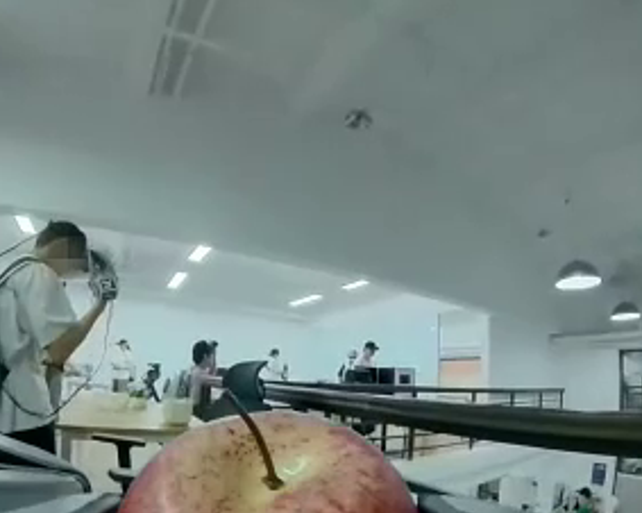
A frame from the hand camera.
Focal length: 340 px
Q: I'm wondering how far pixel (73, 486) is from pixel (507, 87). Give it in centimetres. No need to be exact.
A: 342 centimetres
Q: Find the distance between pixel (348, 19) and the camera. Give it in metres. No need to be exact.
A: 2.40 metres
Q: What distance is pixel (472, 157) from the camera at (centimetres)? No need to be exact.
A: 345 centimetres
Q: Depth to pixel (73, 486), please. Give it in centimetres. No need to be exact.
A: 11 centimetres
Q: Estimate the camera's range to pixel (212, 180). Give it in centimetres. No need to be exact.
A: 289 centimetres
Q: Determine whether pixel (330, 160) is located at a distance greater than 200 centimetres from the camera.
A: yes
